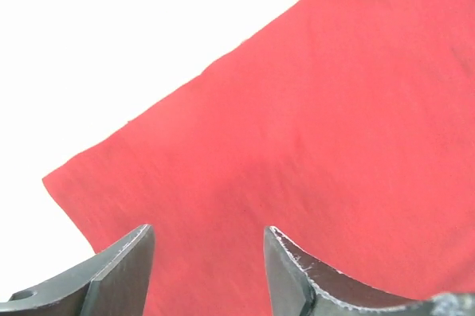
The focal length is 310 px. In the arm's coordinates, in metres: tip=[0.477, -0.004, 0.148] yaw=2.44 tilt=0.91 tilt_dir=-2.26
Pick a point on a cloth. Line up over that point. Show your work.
Cloth: at (327, 132)
Going straight down, the gripper lands at: (215, 218)
Error right in the image ≈ 0.105 m
Error up in the image ≈ 0.081 m
Image right, in the arm's axes = (cos(yaw), sin(yaw)) = (cos(2.44), sin(2.44)) = (-0.764, 0.645)
Image up, in the arm's axes = (-sin(yaw), cos(yaw)) = (-0.645, -0.764)
Move = error right × image right + error up × image up = 0.105 × (-0.764, 0.645) + 0.081 × (-0.645, -0.764) = (-0.132, 0.006) m
New position = tip + move = (0.477, -0.004) + (-0.132, 0.006) = (0.345, 0.002) m
Distance to move = √((-0.132)² + 0.006²) = 0.132 m
Lined up already (within 0.02 m)? 0.132 ≥ 0.02, so no
